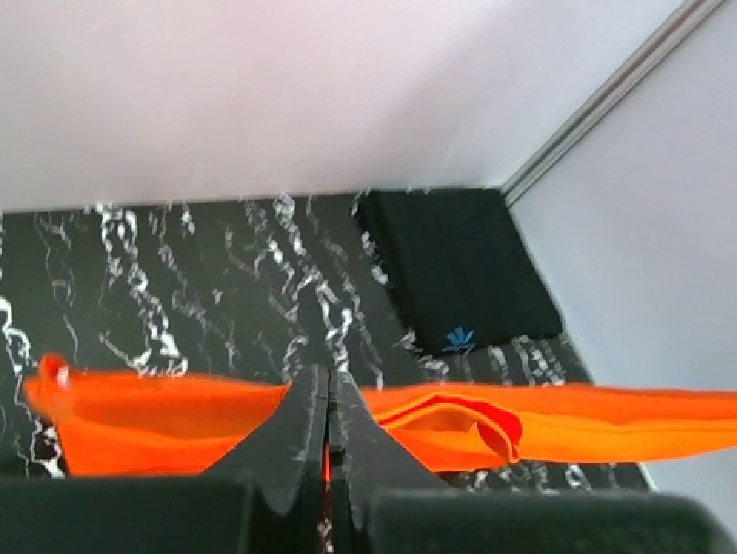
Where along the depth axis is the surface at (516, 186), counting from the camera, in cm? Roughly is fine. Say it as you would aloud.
One hundred two centimetres.
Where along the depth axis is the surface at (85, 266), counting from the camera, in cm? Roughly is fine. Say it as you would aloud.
Sixty-one centimetres.
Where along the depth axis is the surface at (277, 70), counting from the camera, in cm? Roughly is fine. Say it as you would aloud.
Fifty-nine centimetres.
